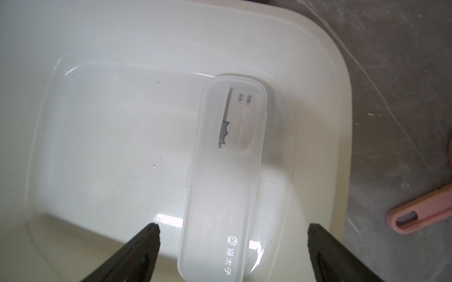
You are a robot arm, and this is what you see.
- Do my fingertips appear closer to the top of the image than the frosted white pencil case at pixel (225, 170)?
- No.
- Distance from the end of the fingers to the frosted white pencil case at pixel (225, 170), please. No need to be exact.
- About 8 centimetres.
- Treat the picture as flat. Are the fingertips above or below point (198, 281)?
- Above.
